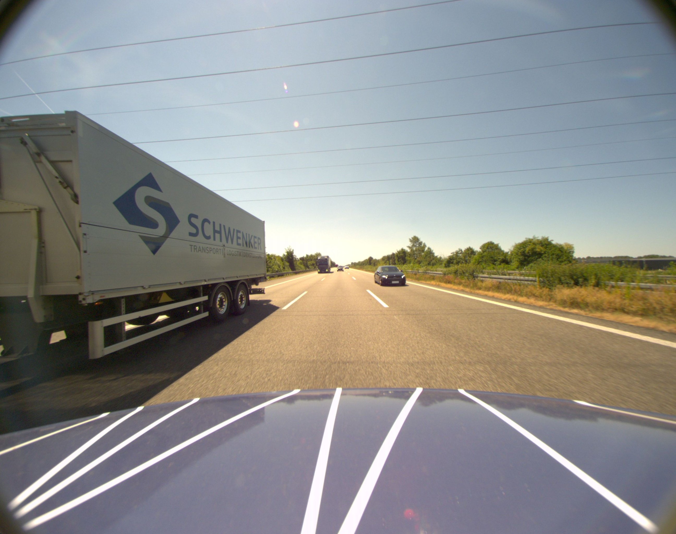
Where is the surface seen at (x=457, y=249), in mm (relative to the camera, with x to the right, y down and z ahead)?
(31770, -5372, 63945)

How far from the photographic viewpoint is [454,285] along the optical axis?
14630 millimetres

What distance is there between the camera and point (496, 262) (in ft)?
150

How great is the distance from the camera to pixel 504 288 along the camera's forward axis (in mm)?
11246

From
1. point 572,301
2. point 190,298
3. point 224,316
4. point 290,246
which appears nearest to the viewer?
point 190,298

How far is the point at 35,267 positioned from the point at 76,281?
1.91ft

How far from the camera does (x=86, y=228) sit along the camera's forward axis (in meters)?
3.18

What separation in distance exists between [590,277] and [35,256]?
13.0 metres

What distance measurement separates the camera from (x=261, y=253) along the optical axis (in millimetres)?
9797

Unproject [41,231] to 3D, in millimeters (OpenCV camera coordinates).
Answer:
(-4089, -523, 3259)

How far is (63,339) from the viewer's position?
11.8 ft

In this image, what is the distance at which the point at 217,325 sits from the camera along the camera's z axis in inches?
253

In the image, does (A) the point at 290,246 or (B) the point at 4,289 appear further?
(A) the point at 290,246

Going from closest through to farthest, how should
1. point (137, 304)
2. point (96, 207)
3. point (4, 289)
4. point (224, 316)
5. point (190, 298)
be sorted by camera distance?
point (4, 289), point (96, 207), point (137, 304), point (190, 298), point (224, 316)

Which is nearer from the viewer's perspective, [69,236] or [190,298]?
[69,236]

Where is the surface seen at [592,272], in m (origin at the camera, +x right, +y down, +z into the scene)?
(8.72, 0.08, 8.18)

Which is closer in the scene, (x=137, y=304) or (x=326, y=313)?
(x=137, y=304)

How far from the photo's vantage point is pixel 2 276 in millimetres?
2254

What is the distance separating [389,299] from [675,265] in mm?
27076

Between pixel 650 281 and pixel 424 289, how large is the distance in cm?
915

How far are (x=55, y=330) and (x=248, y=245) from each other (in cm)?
538

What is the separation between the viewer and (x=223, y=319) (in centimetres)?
665

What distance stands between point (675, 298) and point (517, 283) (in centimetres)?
533
